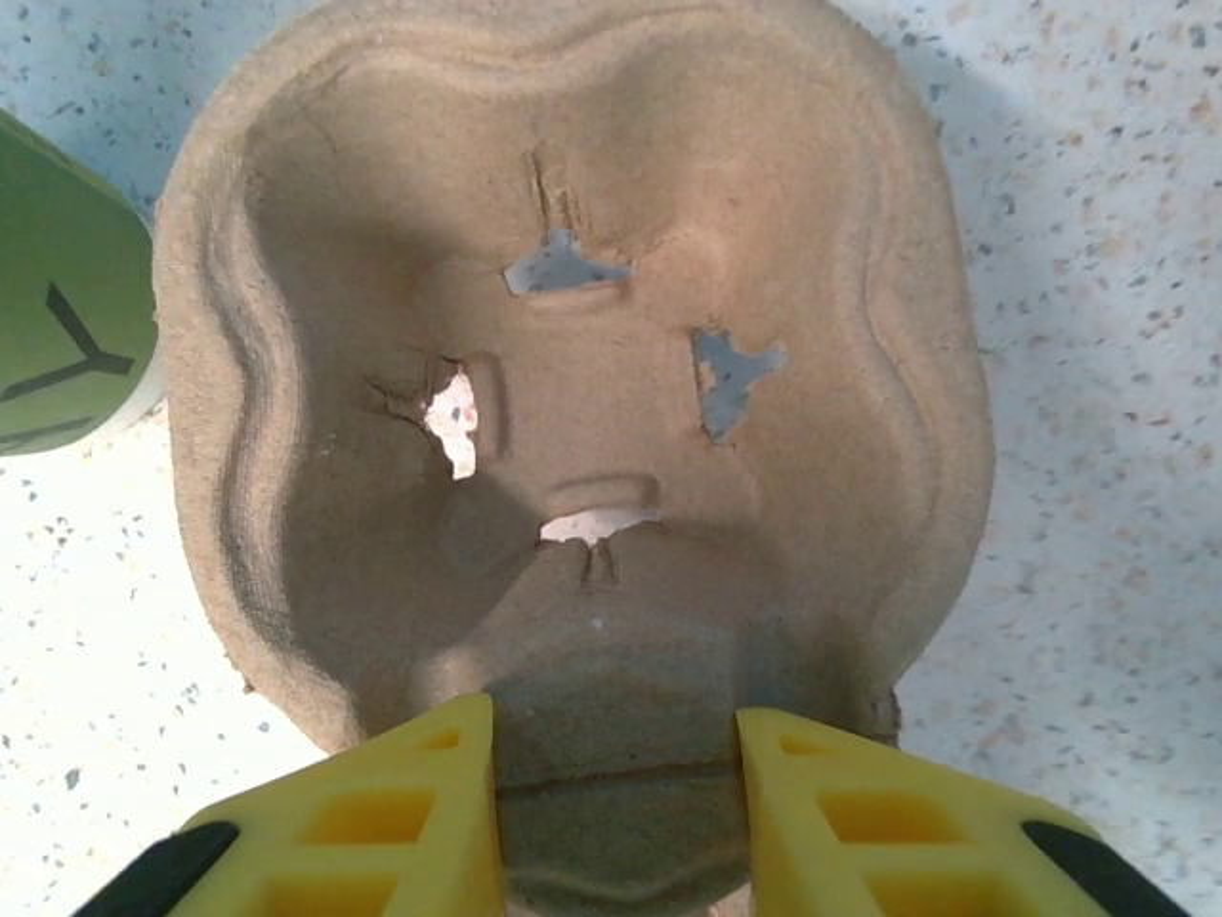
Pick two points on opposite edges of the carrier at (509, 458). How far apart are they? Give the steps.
True size ≈ 10.3 cm
Opposite edges: (174, 458), (993, 458)
Size in pixels = 993 − 174 = 819 px
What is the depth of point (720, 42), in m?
0.099
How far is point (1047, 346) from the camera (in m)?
0.157
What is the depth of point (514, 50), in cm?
10.2
